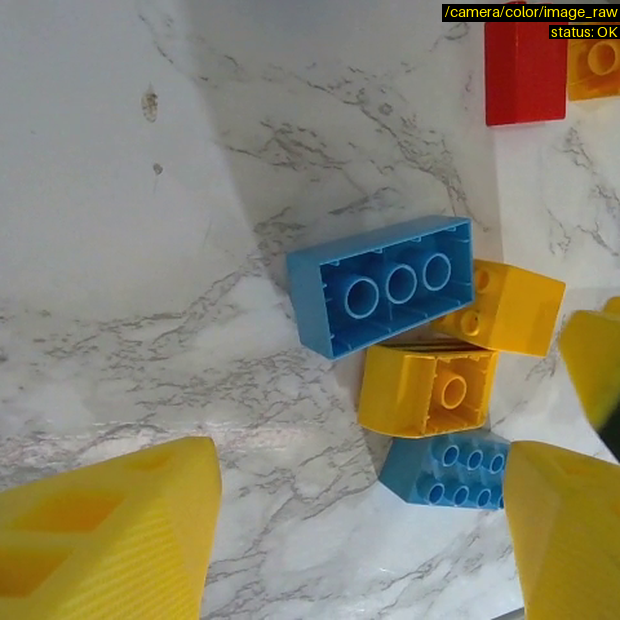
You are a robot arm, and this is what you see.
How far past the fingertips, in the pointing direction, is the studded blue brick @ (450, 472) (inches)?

3.1

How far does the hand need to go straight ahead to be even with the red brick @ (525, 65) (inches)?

5.5

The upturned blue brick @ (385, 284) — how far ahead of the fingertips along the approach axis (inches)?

3.0

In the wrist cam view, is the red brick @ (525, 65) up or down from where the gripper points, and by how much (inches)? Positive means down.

-2.3

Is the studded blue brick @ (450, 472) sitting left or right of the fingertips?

right

